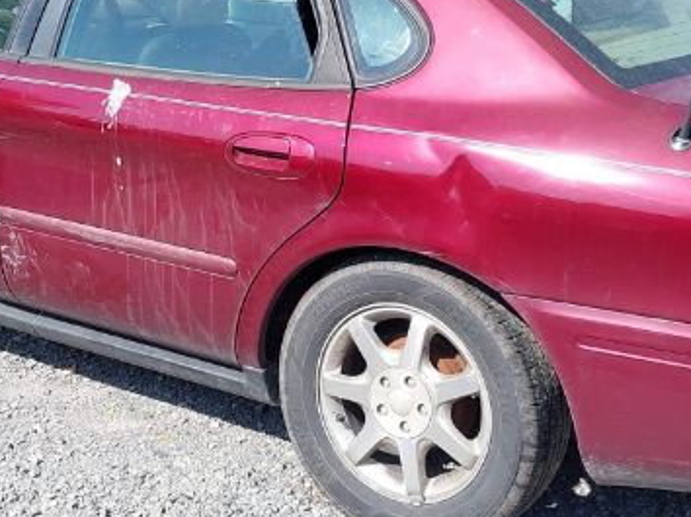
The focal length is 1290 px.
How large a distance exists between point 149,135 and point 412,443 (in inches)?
41.0

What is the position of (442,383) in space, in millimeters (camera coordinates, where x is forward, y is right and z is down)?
(3046, 226, 289)

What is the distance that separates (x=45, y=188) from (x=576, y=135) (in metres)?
1.56

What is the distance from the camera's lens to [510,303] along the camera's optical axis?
2.91 meters

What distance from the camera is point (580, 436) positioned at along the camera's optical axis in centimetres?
294

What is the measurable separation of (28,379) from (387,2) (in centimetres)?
179

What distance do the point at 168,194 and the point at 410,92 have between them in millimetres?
738

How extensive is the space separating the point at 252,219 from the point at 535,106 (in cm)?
78

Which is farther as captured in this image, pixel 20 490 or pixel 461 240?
pixel 20 490

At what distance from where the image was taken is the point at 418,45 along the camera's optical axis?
3.06 m

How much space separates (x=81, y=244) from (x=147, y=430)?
0.61 m

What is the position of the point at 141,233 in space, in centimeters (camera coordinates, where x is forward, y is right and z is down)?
(345, -54, -7)

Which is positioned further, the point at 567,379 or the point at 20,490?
the point at 20,490

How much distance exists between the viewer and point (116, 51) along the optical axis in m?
3.53

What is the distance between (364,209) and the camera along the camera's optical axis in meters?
3.02

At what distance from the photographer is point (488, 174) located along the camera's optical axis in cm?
287

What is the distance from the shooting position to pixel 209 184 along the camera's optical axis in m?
3.28

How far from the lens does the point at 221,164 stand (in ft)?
10.6

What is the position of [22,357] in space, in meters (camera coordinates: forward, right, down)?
(4.28, -1.06, 0.32)

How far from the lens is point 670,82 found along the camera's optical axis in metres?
2.97
